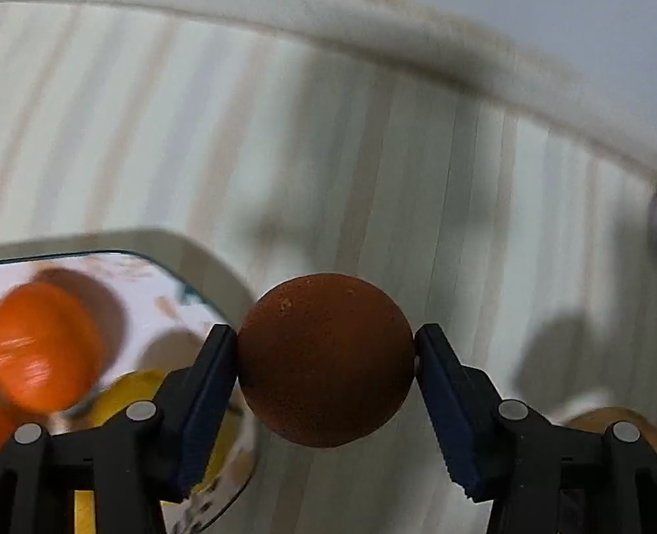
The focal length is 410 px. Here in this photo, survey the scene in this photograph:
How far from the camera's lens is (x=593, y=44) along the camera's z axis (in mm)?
188

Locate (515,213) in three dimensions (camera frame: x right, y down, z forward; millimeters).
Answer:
(132, -35, 261)

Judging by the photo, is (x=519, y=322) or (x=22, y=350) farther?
(x=519, y=322)

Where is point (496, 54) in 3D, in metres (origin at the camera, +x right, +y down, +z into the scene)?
(0.110, -0.135, 0.219)

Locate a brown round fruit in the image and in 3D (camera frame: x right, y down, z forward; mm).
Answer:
[326,360], at (0, 25, 107)

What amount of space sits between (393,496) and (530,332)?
145 mm

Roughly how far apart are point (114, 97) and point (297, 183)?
132 mm

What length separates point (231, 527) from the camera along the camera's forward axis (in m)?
0.210

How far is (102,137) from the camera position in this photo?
0.210 metres

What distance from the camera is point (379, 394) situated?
0.357 feet

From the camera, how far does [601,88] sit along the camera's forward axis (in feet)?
0.750

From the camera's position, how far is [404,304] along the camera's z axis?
24.0 cm

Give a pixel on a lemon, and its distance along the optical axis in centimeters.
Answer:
(131,392), 15.4 centimeters

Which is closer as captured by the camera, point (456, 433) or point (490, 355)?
point (456, 433)

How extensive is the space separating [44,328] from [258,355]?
0.374 ft

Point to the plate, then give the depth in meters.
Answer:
[216,497], 0.184 meters

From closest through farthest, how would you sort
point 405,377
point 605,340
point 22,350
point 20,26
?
point 405,377, point 22,350, point 20,26, point 605,340

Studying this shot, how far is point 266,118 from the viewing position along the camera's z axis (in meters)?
0.231

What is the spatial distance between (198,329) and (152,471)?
5.52 inches

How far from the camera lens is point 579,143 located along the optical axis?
280mm
